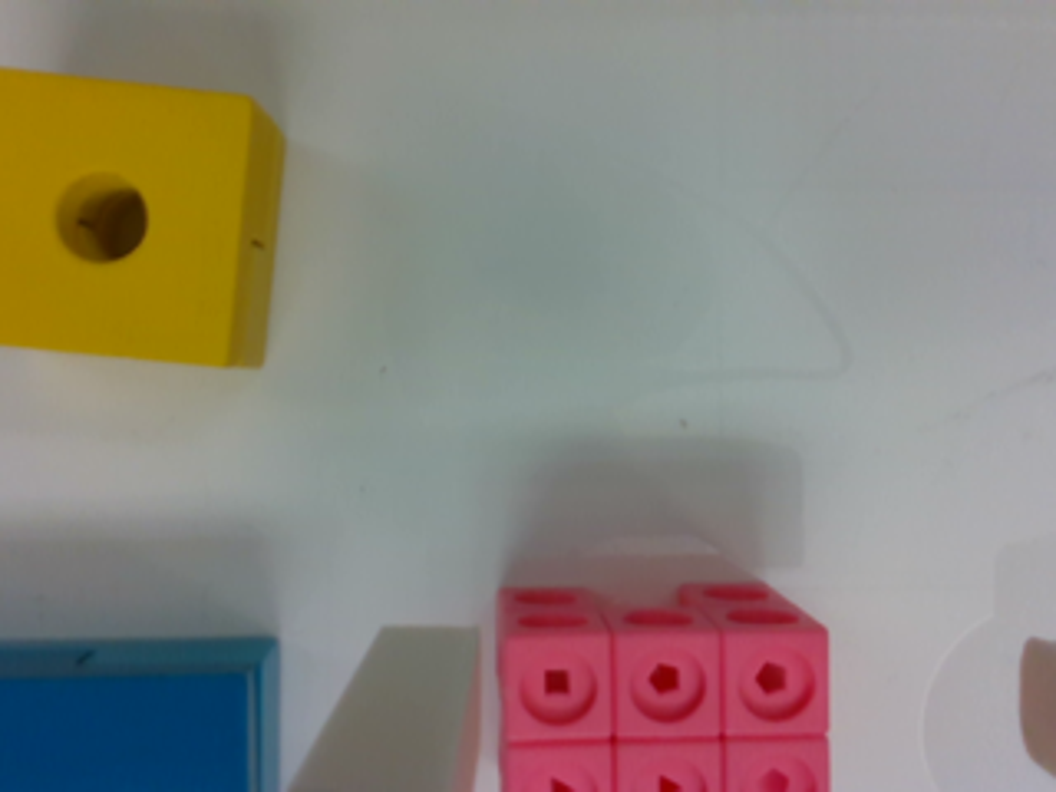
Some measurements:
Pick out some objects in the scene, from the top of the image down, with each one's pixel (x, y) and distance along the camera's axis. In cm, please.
yellow block with hole: [140, 222]; 19.8 cm
pink linking cube block: [509, 598]; 20.4 cm
pink linking cube block: [773, 655]; 17.6 cm
pink linking cube block: [552, 661]; 17.3 cm
pink linking cube block: [668, 678]; 17.6 cm
blue block: [146, 714]; 18.2 cm

